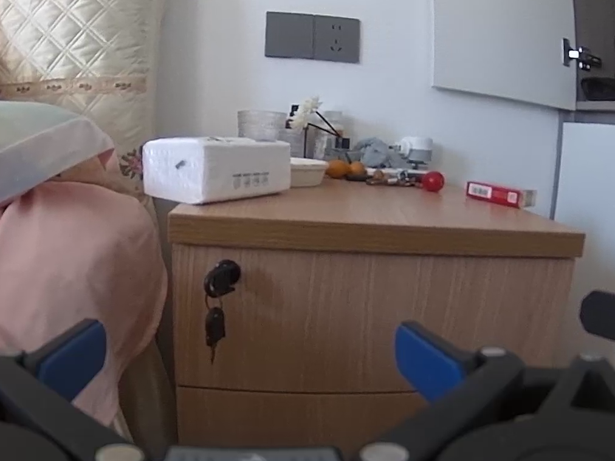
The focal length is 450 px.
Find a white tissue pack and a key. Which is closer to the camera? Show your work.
White tissue pack: pixel (216, 169), depth ≈ 40.5 cm
Key: pixel (216, 326), depth ≈ 36.1 cm
Compare the depths: 36.1 < 40.5
Closer to the camera: key
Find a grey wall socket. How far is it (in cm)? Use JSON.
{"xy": [305, 36], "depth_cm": 76.2}
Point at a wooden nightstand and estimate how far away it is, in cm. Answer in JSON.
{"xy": [372, 235], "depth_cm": 36.3}
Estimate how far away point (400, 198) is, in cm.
51.5
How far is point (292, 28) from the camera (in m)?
0.759
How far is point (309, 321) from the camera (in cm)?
38.9
